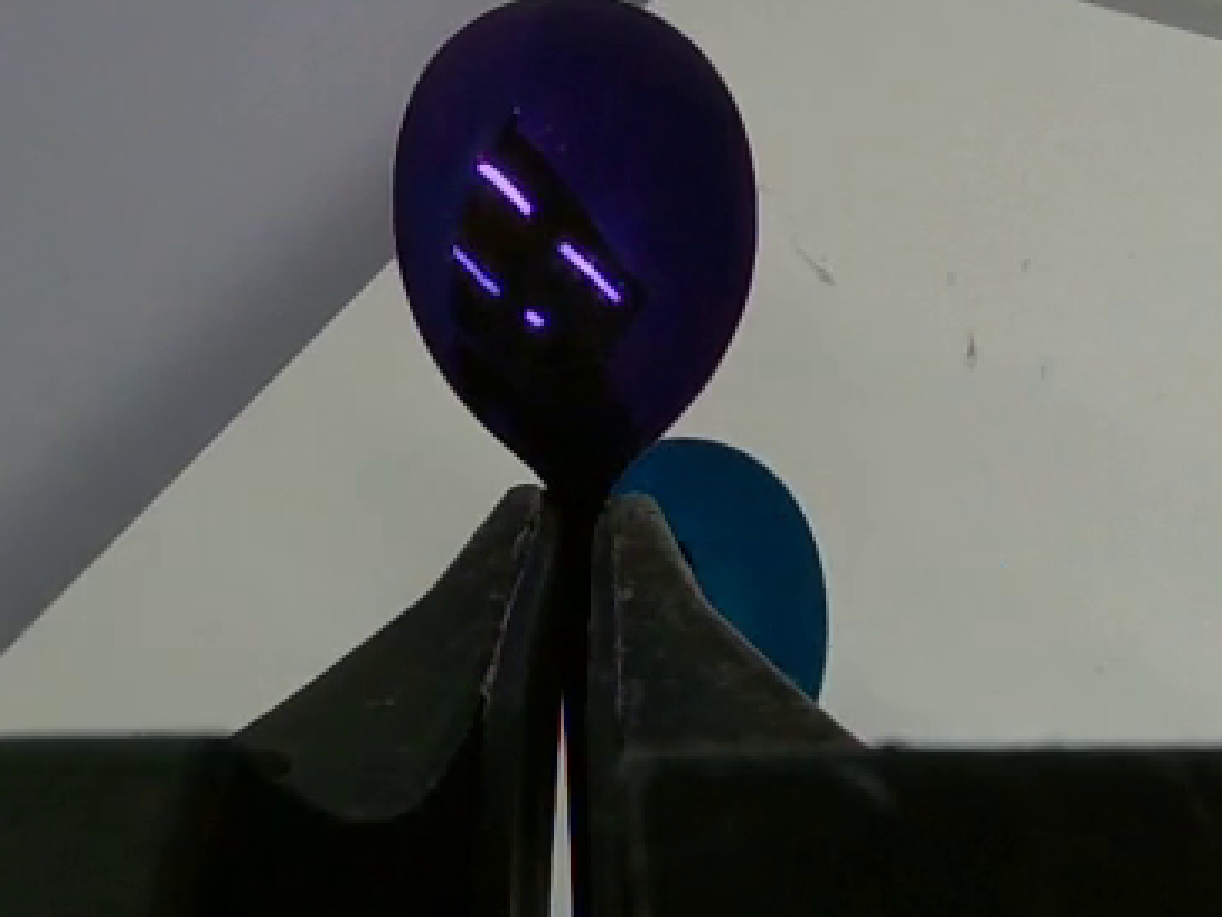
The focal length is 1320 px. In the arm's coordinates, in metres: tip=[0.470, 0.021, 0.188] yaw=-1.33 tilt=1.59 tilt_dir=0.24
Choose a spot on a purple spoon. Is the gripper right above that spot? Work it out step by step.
Purple spoon: at (575, 240)
Going straight down, the gripper lands at: (582, 514)
Gap right in the image ≈ 0.007 m
Gap up in the image ≈ 0.009 m
Image right, in the arm's axes = (cos(yaw), sin(yaw)) = (cos(-1.33), sin(-1.33)) = (0.238, -0.971)
Image up, in the arm's axes = (-sin(yaw), cos(yaw)) = (0.971, 0.238)
Move = gap right × image right + gap up × image up = 0.007 × (0.238, -0.971) + 0.009 × (0.971, 0.238) = (0.010, -0.005) m
New position = tip + move = (0.470, 0.021) + (0.010, -0.005) = (0.480, 0.016) m
Length of the move = √(0.010² + (-0.005)²) = 0.011 m
Lined up (within 0.02 m)? 0.011 < 0.02, so yes
